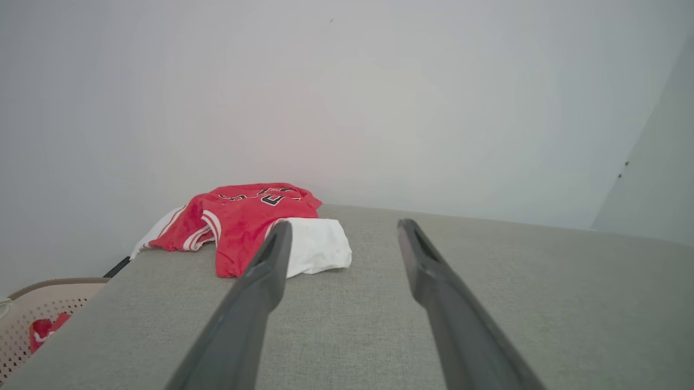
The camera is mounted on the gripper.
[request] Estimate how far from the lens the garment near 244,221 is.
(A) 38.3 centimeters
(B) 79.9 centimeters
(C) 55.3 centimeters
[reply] (A)
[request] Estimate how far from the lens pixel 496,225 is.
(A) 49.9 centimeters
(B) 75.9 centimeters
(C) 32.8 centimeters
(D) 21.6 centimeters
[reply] (A)
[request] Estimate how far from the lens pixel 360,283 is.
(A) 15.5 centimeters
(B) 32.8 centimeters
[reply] (B)
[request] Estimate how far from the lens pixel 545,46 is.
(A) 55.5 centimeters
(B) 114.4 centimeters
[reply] (A)
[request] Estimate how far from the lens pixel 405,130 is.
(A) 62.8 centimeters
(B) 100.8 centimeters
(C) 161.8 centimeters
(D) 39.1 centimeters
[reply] (A)
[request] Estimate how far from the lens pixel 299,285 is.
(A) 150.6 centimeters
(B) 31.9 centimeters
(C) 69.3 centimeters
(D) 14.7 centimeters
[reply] (B)
